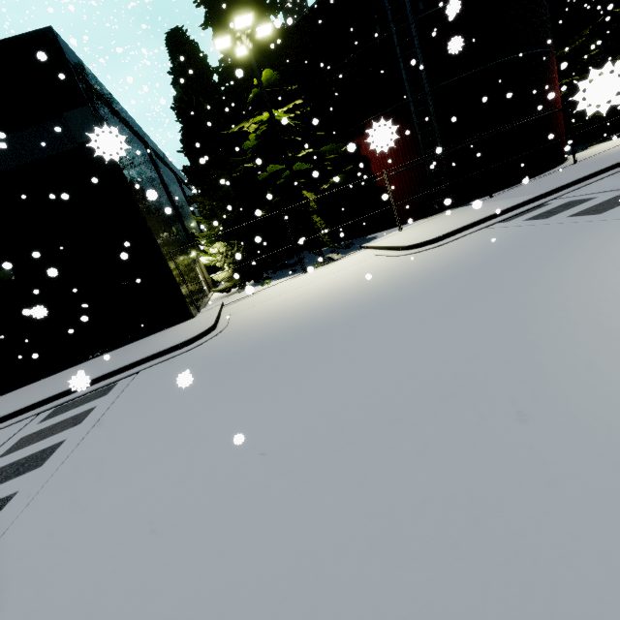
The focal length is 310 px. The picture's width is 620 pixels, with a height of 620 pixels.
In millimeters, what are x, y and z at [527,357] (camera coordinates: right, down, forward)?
(2518, 555, 3590)

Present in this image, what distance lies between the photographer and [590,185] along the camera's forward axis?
10906mm

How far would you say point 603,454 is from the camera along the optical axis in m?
2.30

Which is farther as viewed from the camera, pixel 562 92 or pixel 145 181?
pixel 562 92

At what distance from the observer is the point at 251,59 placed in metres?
12.7

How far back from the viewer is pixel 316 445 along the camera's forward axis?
11.5 ft

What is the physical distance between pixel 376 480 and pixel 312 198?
14.2 metres

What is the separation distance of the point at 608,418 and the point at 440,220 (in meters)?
13.0

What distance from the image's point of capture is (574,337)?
3.63 m

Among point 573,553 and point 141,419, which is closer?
point 573,553

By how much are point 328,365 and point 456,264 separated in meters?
4.80

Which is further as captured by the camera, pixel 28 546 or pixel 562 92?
pixel 562 92

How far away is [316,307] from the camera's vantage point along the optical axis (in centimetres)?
888

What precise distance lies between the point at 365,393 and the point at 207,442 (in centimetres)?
232

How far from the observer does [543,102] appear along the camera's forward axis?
55.6 ft

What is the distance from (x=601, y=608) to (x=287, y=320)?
24.9 feet

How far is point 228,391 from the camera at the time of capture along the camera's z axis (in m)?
5.68

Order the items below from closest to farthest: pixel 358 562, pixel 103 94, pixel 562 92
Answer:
pixel 358 562 → pixel 103 94 → pixel 562 92

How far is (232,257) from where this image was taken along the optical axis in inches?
695

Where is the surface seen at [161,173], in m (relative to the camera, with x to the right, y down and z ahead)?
(-9.56, -8.75, 19.94)

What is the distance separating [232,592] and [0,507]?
4.99 m

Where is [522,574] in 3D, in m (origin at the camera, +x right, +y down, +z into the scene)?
(1.25, 1.56, 1.83)

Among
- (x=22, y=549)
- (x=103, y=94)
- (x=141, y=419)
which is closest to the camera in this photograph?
(x=22, y=549)
